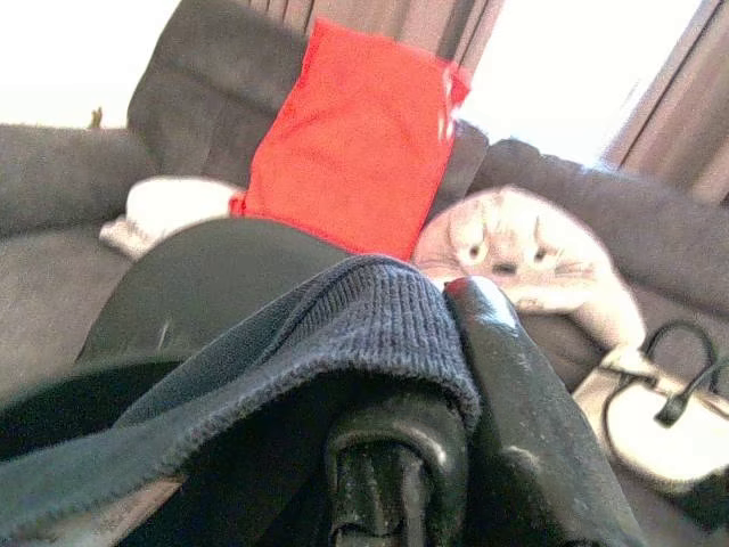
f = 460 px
Q1. Now find how far the surface at 130,162 is from the surface at 493,255. (Unit: cm) A rough figure will do. Answer in JSON.
A1. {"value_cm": 80}

Q2. Please report the distance between the lens and the surface at 550,261. (Unit: cm) A rough figure will do. Answer in JSON.
A2. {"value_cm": 86}

Q3. The surface at 554,384 vs the surface at 586,272: is the first one farther from the camera? Answer in JSON.
A3. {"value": false}

Q4. Which one is closer to the lens, the surface at 469,447 or the surface at 493,255, in this image? Answer in JSON.
A4. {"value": "surface at 469,447"}

Q5. distance from camera to the surface at 403,127? (Unit: cm) A rough figure will do. Answer in JSON.
A5. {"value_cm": 96}

Q6. distance the surface at 554,384 and the surface at 586,272
(Unit: cm) A rough figure will do. Answer in JSON.
A6. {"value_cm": 89}

Q7. depth from camera for the surface at 130,162
(Unit: cm) A rough figure will do. Answer in JSON.
A7. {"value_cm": 101}

